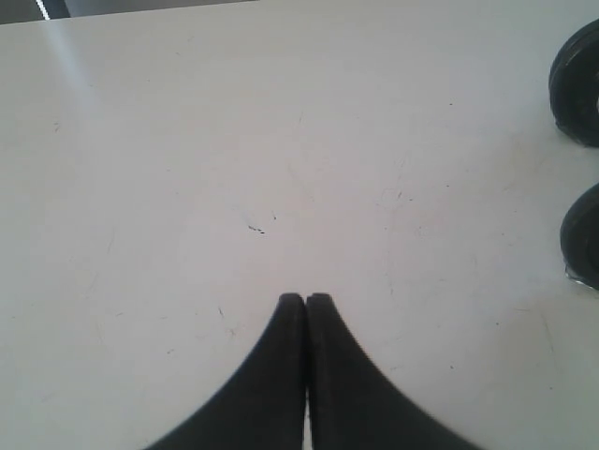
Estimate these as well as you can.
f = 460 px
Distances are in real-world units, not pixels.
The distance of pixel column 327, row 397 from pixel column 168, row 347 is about 20.9 centimetres.
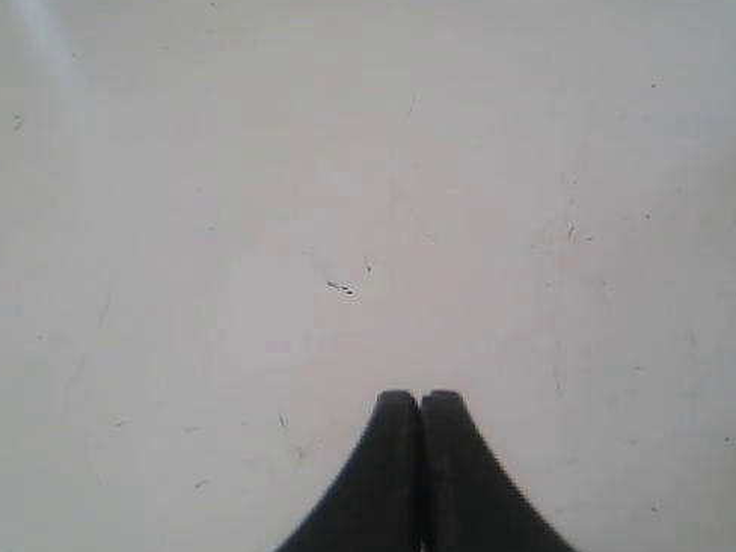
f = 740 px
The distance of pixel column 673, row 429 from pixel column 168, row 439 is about 18.2 centimetres.
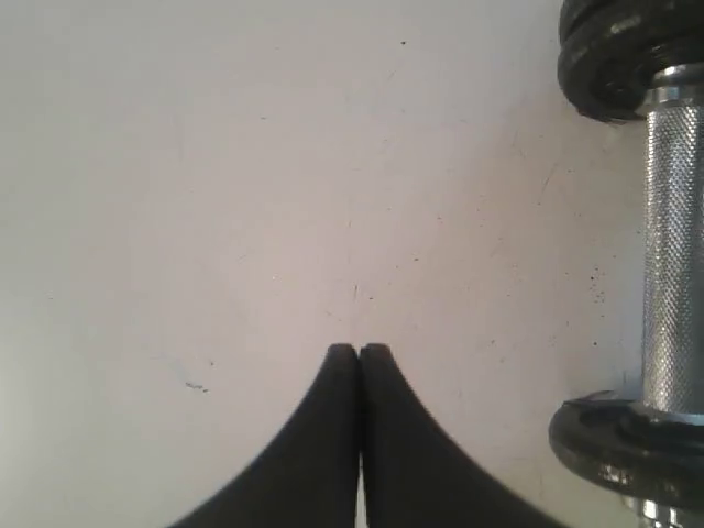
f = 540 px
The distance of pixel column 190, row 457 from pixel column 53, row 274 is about 14.0 centimetres.
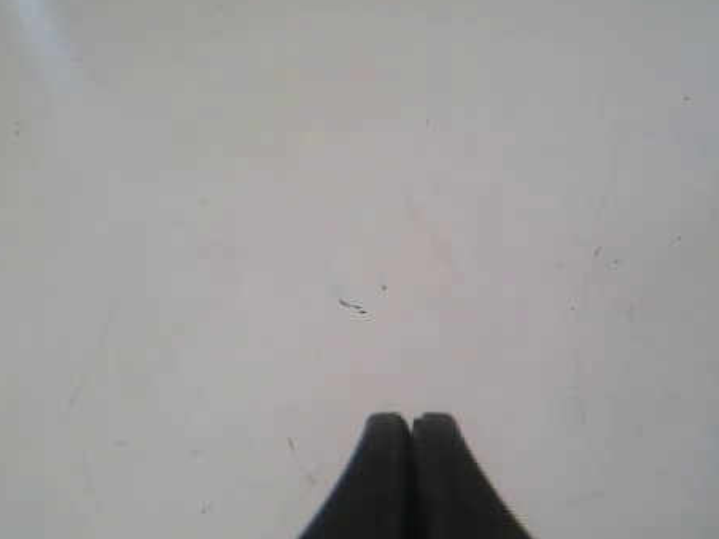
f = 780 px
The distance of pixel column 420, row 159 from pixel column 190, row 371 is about 16.4 centimetres.
